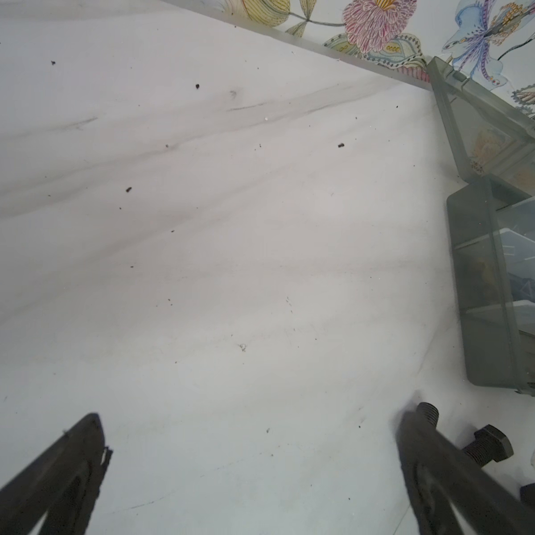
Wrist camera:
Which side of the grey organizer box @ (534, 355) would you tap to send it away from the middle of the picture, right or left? left
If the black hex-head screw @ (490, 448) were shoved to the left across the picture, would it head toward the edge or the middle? the middle
